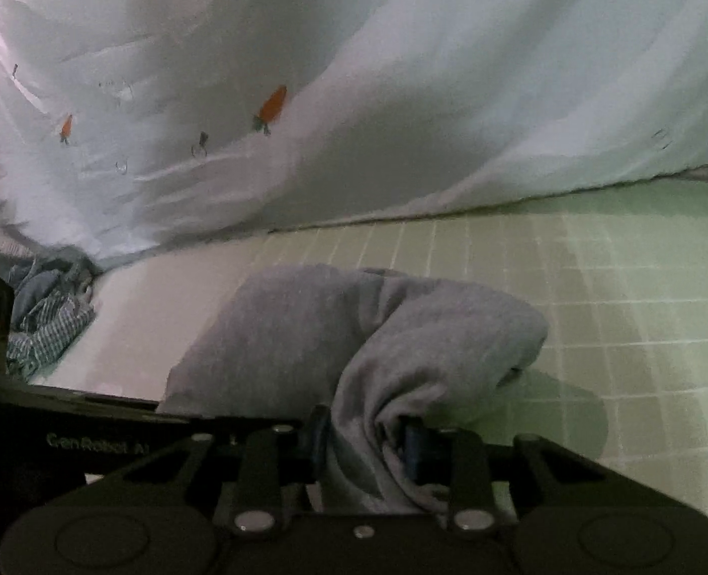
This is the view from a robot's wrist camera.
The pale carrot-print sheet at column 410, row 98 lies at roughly 33.1 centimeters from the camera.
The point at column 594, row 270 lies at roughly 25.3 centimeters from the camera.
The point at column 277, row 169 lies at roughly 43.8 centimeters from the camera.
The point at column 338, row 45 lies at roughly 31.4 centimeters from the camera.
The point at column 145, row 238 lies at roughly 56.5 centimeters from the camera.
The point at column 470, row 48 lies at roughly 27.5 centimeters from the camera.
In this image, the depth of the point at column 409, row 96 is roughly 33.0 centimeters.
